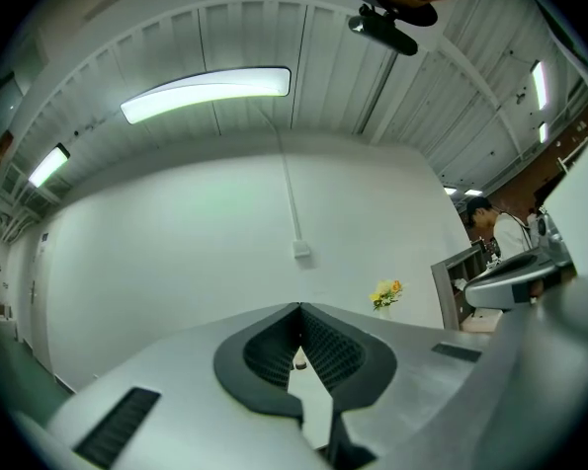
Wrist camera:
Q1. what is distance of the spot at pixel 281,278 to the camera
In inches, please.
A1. 32 inches

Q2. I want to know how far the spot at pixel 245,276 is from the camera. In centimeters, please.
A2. 80 centimeters

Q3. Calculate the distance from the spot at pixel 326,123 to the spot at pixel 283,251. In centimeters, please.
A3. 151 centimeters

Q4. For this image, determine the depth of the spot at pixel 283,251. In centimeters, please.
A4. 87 centimeters

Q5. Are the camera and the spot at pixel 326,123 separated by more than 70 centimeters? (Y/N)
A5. Y

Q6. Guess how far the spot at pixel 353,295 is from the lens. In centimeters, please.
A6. 81 centimeters

